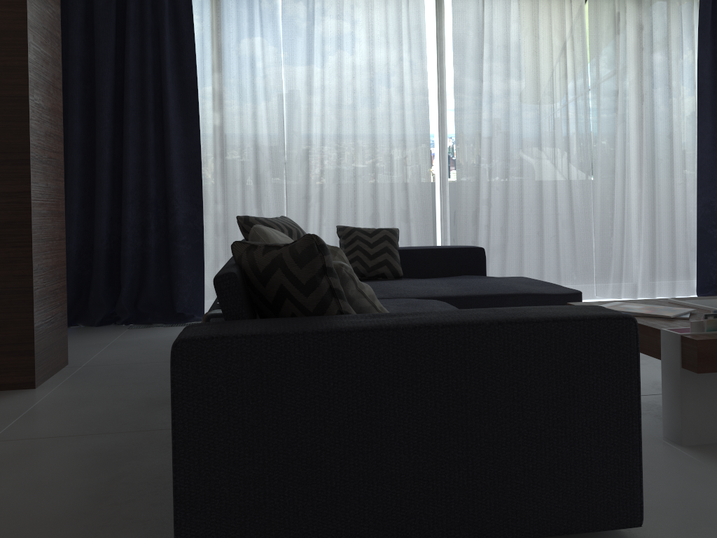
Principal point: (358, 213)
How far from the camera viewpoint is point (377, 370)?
4.18 ft

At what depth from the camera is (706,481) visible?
1649 mm

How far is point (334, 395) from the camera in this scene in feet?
4.13

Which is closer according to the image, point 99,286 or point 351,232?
point 351,232

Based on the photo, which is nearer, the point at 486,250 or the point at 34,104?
the point at 34,104

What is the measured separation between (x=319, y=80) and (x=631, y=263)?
2.85 metres

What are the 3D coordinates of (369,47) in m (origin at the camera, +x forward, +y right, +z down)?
(4.63, 0.08, -1.25)

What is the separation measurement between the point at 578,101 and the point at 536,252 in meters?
1.24

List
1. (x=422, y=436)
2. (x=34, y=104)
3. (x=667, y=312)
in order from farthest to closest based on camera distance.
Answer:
(x=34, y=104) > (x=667, y=312) > (x=422, y=436)

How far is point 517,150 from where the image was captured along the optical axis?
15.7ft

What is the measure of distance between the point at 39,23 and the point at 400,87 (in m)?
2.54

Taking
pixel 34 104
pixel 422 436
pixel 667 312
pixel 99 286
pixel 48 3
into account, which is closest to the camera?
pixel 422 436

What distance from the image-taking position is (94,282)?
168 inches

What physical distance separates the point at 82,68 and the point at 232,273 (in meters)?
3.50

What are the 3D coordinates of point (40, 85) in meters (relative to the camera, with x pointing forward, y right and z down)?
(2.87, -1.47, -0.60)

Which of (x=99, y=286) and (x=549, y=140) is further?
(x=549, y=140)

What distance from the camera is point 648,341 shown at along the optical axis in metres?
2.06

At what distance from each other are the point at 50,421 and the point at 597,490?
6.24 ft

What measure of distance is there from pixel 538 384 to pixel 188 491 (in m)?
0.75

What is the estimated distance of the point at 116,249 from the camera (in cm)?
438

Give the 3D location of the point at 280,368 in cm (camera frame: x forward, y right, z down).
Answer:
(125, -16, 31)

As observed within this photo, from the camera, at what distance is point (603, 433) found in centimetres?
135

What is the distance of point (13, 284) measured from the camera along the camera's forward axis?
2.71 m
